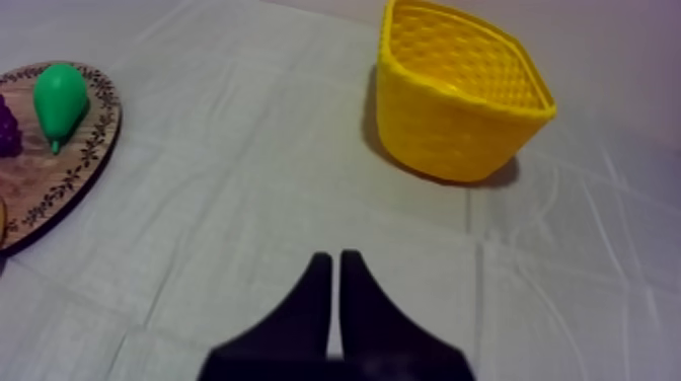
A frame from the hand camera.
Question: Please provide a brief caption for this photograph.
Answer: Gripper above a cloth-covered table

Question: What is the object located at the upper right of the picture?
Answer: A yellow basket

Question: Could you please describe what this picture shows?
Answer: The picture shows a dark gripper over a white cloth-covered surface, with a yellow basket at the upper right and a round wooden board holding a green toy fruit and other items at the left.

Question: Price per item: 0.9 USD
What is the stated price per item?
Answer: The stated price is 0.9 USD per item.

Question: Estimate depth: the pear at (58,100).
Answer: around 287 mm

Question: How far away does the board at (62,177) sit from the point where this was shot?
Answer: around 276 mm

